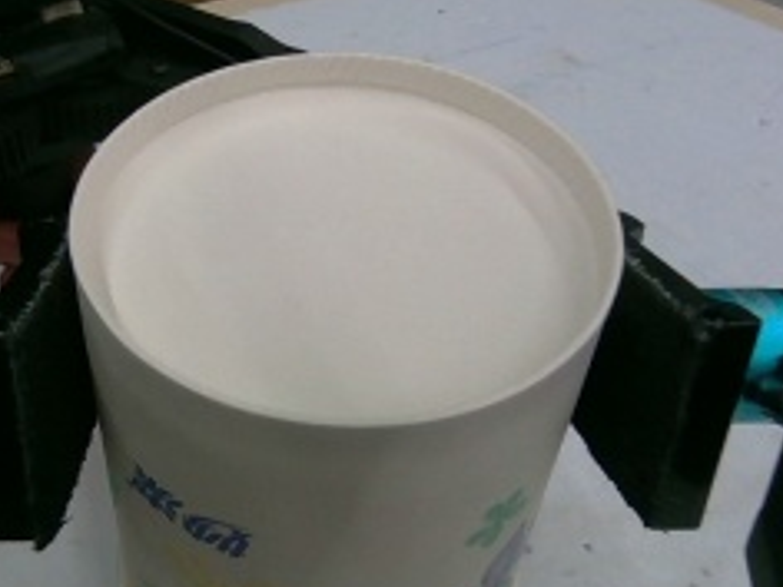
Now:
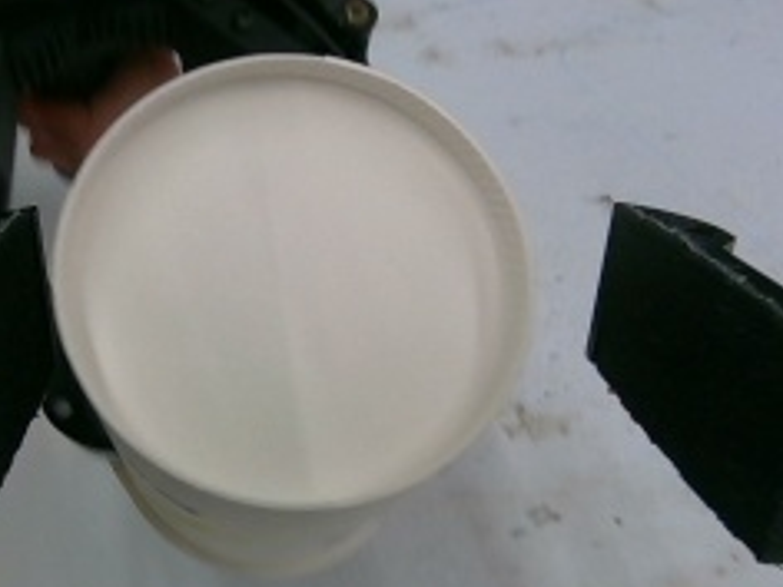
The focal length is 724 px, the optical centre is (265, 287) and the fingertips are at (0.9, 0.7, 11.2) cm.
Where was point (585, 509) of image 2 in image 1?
[554, 538]
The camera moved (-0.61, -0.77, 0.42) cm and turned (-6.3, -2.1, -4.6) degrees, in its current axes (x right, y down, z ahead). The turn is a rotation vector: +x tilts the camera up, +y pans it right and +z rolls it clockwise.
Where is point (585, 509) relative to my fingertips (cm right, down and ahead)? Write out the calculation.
Same point in image 1: (554, 538)
Lens distortion: small
Corrected for the turn = (554, 538) rotated by (6.3, 2.1, 4.6) degrees = (557, 477)
Shift in y = 477 - 509 = -32 px
Pixels from centre = 477 - 287 = 190 px
Depth = (focal length × move down - pixels from centre × move ahead) / shift = (724 × (-0.77) - 190 × 0.42) / (-32) = (-557.48 - 79.8) / (-32) = -637.28 / (-32) = 19.9 cm
Right of the camera = (x - centre x) × depth / focal length = (585 - 265) × 19.9 / 724 = 8.8 cm
Down from the camera = (y - centre y) × depth / focal length = (509 - 287) × 19.9 / 724 = 6.1 cm
From the fingertips = (right, down, depth) - fingertips = (8.8, 6.1, 19.9) - (0.9, 0.7, 11.2) = (7.9, 5.4, 8.7) cm
Between the fingers? no
